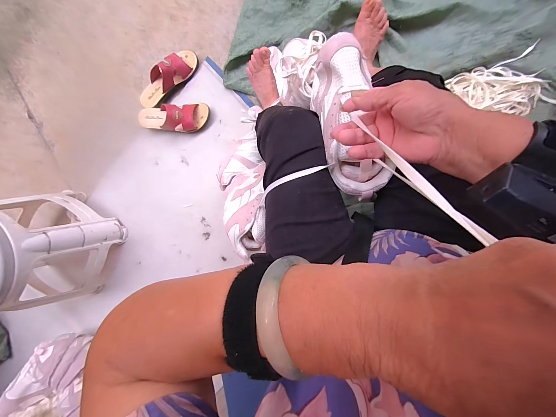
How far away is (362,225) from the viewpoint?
397 millimetres

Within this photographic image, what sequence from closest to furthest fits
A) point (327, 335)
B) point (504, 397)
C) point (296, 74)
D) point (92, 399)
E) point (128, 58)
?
point (504, 397)
point (327, 335)
point (92, 399)
point (296, 74)
point (128, 58)

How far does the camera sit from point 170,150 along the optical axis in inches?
31.31

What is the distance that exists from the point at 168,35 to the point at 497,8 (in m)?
0.955

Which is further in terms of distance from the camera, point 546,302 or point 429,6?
point 429,6

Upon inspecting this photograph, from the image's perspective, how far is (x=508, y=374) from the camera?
77mm

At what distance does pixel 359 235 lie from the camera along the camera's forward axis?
1.210 feet

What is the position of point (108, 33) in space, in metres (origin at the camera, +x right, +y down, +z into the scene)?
(-0.575, -0.592, 0.824)

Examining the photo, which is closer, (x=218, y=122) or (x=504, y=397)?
(x=504, y=397)

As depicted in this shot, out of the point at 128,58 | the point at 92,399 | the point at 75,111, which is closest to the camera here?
the point at 92,399

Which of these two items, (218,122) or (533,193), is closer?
(533,193)

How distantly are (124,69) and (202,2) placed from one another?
1.096 ft

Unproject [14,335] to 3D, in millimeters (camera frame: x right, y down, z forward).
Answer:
(-1007, 483, 927)

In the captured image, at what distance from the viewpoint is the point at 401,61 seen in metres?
0.659

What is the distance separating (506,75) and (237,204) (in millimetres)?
795

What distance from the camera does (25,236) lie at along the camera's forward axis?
1.991 ft

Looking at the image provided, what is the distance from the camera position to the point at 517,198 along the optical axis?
165mm

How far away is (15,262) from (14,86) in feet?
2.397

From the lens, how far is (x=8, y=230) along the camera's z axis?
1.896ft

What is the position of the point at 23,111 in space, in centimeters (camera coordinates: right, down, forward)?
(-92.6, -35.3, 88.1)

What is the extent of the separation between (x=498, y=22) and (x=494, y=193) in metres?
0.822

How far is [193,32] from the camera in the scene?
78.1 cm

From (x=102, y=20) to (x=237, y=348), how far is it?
1.143 metres
